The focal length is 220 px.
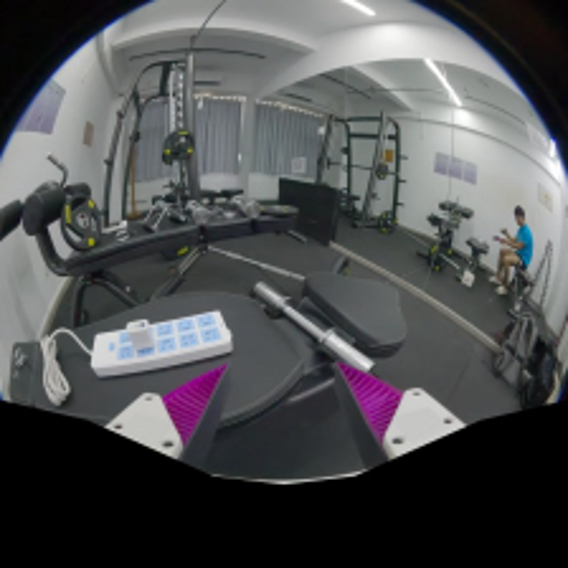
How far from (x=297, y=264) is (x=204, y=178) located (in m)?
3.25

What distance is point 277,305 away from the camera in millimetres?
615

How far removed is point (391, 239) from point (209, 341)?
11.744 feet

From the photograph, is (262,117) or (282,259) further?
(262,117)

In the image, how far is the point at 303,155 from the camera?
15.611 ft

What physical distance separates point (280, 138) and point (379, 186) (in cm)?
245.6

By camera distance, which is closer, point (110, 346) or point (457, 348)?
point (110, 346)

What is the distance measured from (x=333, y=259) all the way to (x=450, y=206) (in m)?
3.06

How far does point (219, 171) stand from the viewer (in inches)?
159.56

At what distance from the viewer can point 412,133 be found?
3596 mm

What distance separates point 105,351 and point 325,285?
60.0cm

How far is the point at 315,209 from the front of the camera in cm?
263.8

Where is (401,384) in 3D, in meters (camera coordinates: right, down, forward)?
(0.651, 0.559, 1.007)

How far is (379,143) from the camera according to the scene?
3.00m

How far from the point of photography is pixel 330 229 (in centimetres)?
250.5

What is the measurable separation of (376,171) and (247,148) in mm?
2639

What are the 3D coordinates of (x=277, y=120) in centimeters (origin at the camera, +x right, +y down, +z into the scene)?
(-14.5, -362.8, 396.1)

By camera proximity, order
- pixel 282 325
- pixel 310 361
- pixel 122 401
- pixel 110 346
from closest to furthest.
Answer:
1. pixel 122 401
2. pixel 110 346
3. pixel 310 361
4. pixel 282 325

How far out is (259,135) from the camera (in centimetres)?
400.3

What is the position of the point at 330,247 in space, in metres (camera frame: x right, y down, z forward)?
(0.558, -0.429, 2.591)

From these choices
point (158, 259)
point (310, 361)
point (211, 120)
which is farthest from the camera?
point (211, 120)

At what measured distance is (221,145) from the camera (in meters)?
3.77
